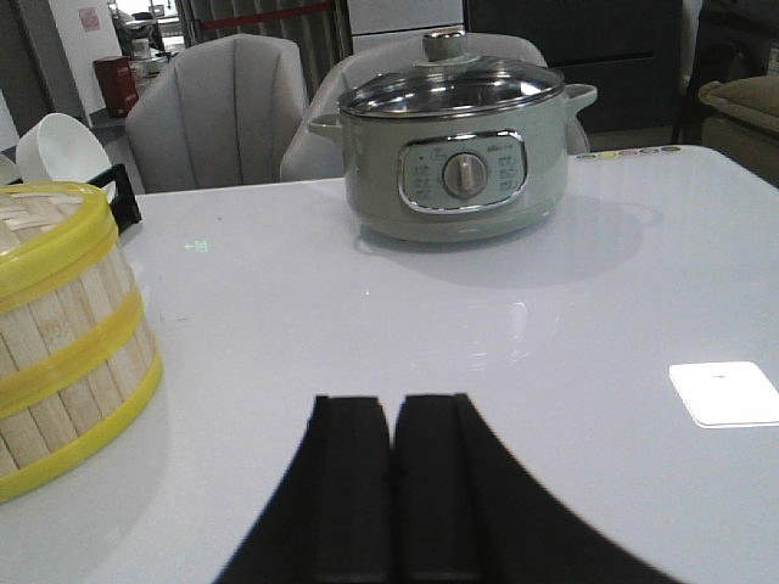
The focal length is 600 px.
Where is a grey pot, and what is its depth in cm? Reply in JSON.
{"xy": [454, 152], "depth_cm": 54.2}
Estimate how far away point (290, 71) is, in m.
1.398
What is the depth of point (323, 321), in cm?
51.0
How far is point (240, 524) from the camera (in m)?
0.326
